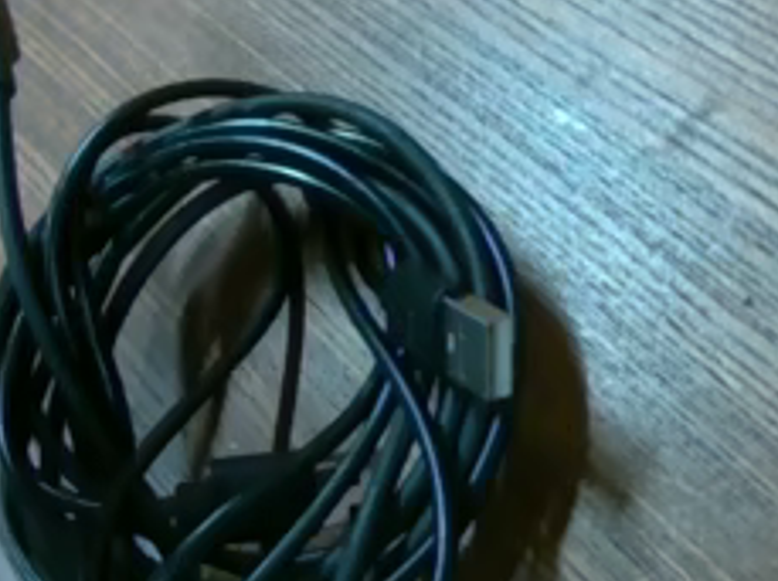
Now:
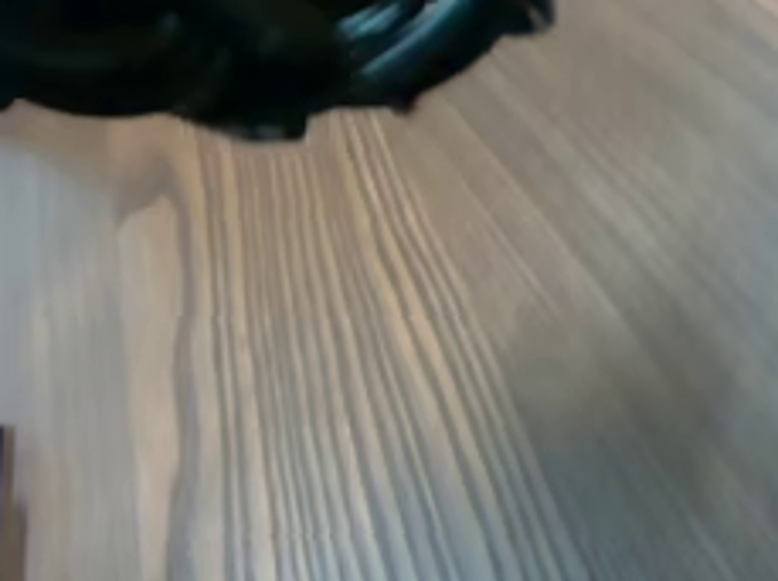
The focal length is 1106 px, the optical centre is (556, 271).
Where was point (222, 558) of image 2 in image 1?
out of view
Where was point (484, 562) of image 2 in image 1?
out of view
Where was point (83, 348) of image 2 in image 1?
out of view
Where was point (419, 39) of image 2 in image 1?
moved
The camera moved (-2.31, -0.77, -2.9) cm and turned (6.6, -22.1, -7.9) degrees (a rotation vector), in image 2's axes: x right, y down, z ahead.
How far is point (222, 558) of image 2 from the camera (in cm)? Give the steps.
In image 1: out of view, so can't triangulate
Depth by eye ≈ 34.9 cm
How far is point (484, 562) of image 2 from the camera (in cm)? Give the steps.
In image 1: out of view, so can't triangulate
Depth by eye ≈ 28.0 cm
